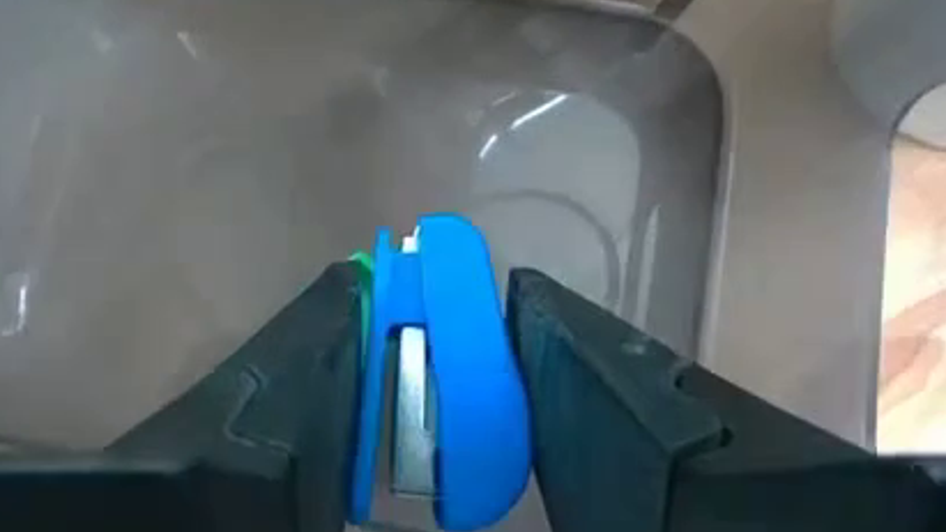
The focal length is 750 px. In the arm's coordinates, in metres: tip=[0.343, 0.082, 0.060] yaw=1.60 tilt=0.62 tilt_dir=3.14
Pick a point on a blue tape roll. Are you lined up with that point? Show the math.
Blue tape roll: pixel (447, 369)
Spot straight below the gripper: (436, 298)
Error right in the picture: about -0.001 m
Error up in the picture: about -0.010 m
Picture right, in the arm's axes = (cos(yaw), sin(yaw)) = (cos(1.60), sin(1.60)) = (-0.029, 1.000)
Picture up, in the arm's axes = (-sin(yaw), cos(yaw)) = (-1.000, -0.029)
Move = error right * picture right + error up * picture up = -0.001 * (-0.029, 1.000) + (-0.010) * (-1.000, -0.029) = (0.010, -0.001) m
Goal = tip + move = (0.343, 0.082) + (0.010, -0.001) = (0.353, 0.081) m
Length of the move = sqrt(0.010^2 + (-0.001)^2) = 0.010 m
Lined up (within 0.02 m)? 0.010 < 0.02, so yes
